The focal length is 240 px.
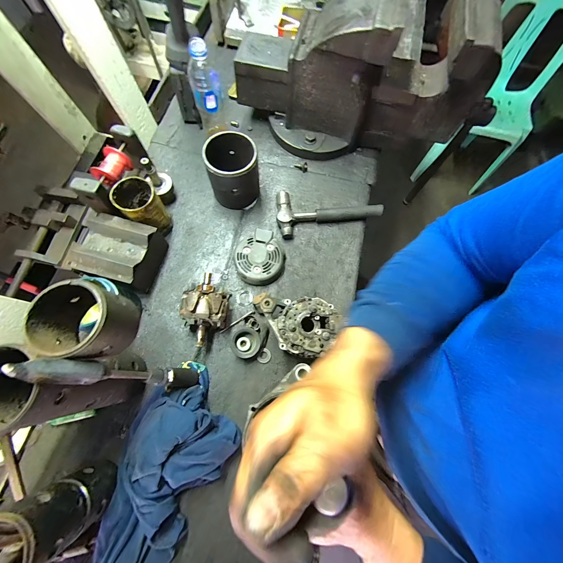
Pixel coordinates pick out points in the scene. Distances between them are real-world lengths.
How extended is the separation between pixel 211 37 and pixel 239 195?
59.8 cm

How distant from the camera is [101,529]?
371 millimetres

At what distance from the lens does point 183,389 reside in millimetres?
429

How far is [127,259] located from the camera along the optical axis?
455 mm

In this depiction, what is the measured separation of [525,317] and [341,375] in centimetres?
13.3

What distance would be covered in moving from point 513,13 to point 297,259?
5.441 feet

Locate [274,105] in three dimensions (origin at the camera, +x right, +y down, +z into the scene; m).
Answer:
(-0.018, -0.430, 0.597)

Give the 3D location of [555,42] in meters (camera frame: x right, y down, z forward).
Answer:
(1.852, -1.615, 1.654)

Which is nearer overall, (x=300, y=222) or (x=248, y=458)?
(x=248, y=458)

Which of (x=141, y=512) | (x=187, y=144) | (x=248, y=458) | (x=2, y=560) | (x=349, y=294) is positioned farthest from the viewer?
(x=187, y=144)

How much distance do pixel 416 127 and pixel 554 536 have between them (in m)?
0.674

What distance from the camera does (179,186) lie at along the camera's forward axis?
0.600m

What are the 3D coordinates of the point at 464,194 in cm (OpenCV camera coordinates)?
(125.6, -59.9, 168.0)

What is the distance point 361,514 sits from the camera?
0.239 metres

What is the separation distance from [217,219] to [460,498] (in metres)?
0.581

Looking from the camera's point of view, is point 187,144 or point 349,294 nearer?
point 349,294

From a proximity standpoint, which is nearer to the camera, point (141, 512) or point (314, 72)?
point (141, 512)

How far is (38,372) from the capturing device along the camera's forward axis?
24.0 centimetres

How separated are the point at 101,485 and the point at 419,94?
90.6cm

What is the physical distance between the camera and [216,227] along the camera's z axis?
1.867 ft

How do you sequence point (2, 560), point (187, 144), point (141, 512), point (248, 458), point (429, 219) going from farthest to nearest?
1. point (429, 219)
2. point (187, 144)
3. point (141, 512)
4. point (2, 560)
5. point (248, 458)

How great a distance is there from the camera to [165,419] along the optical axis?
38.3 cm

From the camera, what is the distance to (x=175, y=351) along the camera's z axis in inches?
19.11
